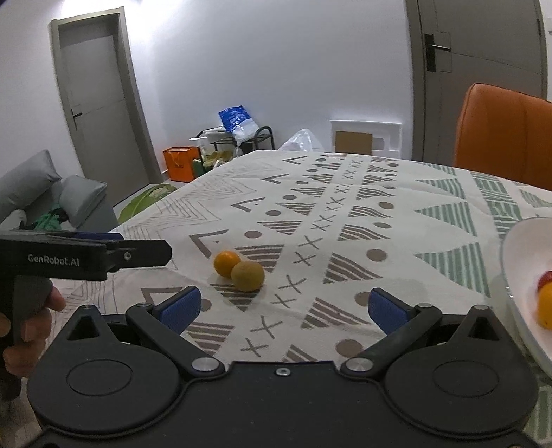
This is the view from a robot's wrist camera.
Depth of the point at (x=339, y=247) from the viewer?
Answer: 237 mm
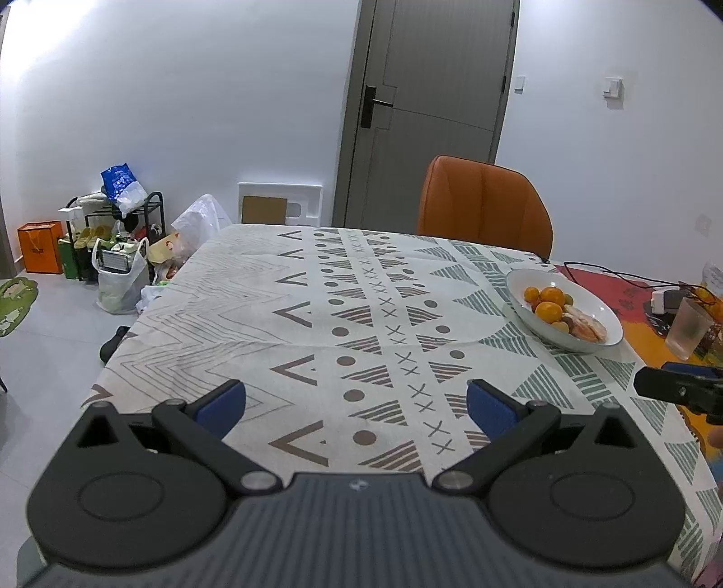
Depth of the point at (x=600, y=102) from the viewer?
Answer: 879 mm
